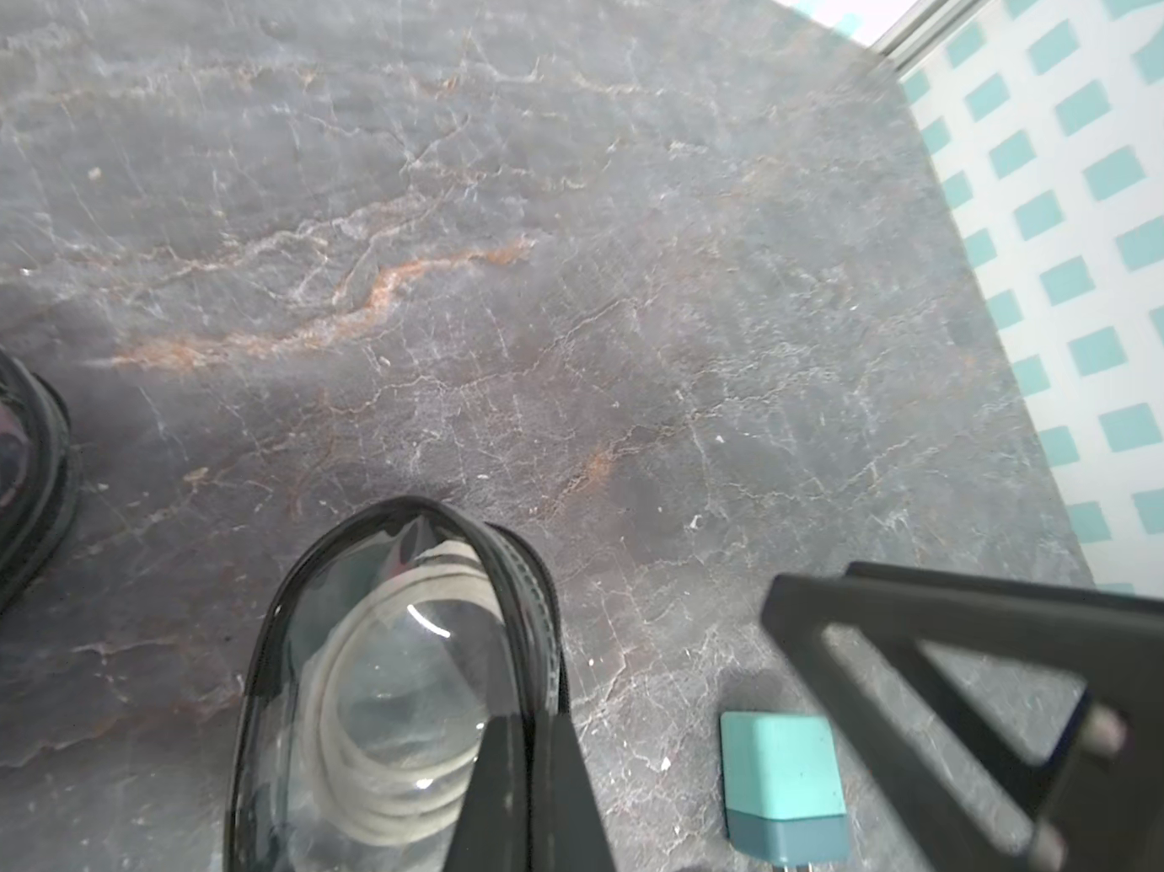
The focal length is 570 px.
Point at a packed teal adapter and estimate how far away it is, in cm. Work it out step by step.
Position in the image: (781, 778)
Edges: (724, 791), (841, 784)
Size in pixels = √((841 − 724)² + (791 − 784)²) = 117 px
Real size ≈ 4.5 cm
Depth = focal length × real size / size in pixels = 570 × 4.5 / 117 = 21.9 cm
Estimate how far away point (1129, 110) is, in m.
0.439
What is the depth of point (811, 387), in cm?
33.5
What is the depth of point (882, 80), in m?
0.527
